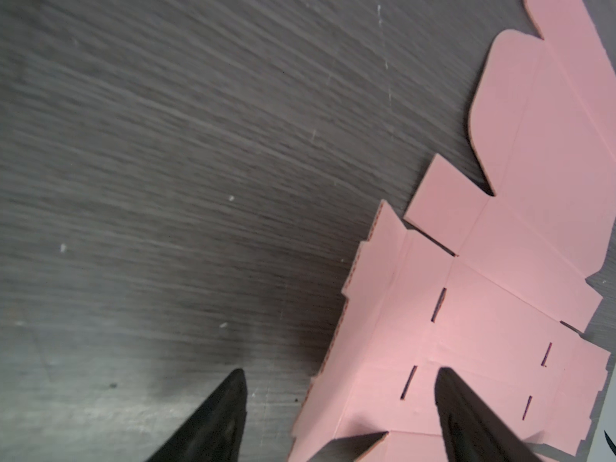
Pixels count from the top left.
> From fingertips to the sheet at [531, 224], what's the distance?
Around 16.3 centimetres to the sheet at [531, 224].
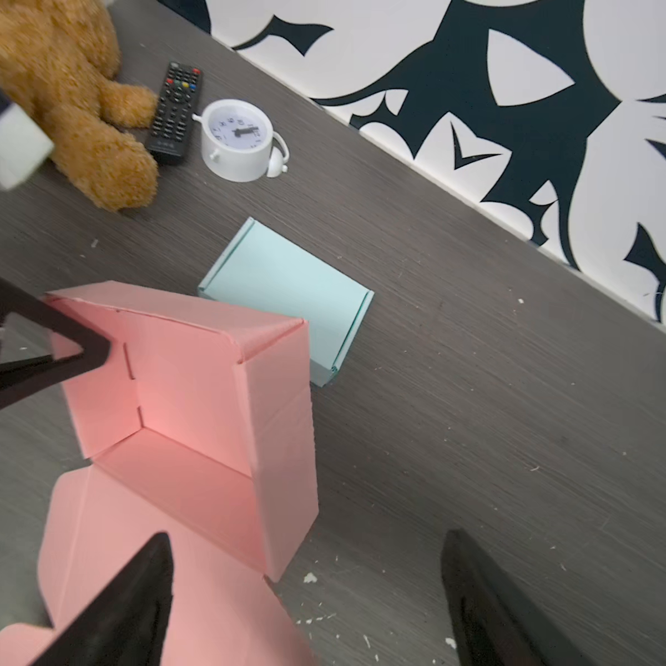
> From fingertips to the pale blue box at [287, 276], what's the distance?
Around 31.1 centimetres to the pale blue box at [287, 276].
